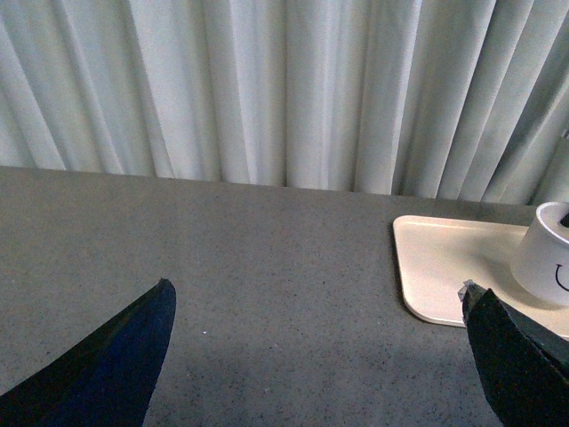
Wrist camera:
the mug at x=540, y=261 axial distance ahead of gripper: 9.4 inches
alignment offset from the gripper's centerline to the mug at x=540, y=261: right by 11.0 inches; down by 6.7 inches
